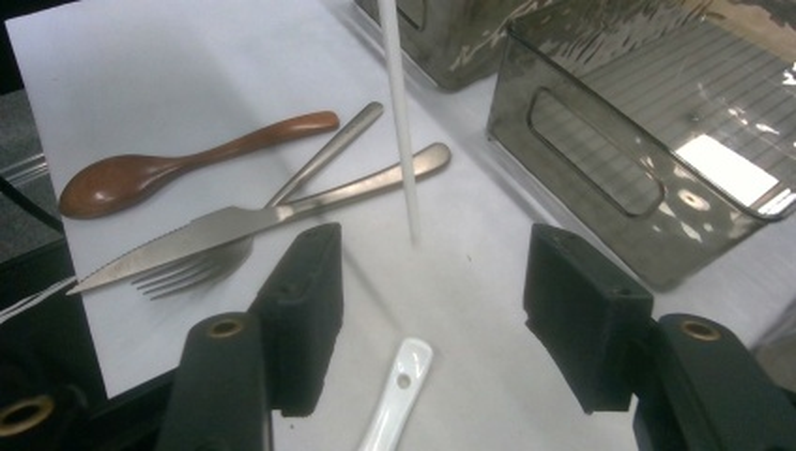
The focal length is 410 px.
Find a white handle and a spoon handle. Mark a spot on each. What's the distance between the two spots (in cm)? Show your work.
White handle: at (415, 352), depth ≈ 19.8 cm
Spoon handle: at (297, 126), depth ≈ 27.6 cm
Difference in the image plane ≈ 15.0 cm
Depth difference = 27.6 - 19.8 = 7.8 cm
Straight-line distance = sqrt(difference in the image plane^2 + depth difference^2) = sqrt(15.0^2 + 7.8^2) = 16.9 cm
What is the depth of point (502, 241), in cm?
23.8
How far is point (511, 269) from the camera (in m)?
0.228
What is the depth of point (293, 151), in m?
0.275
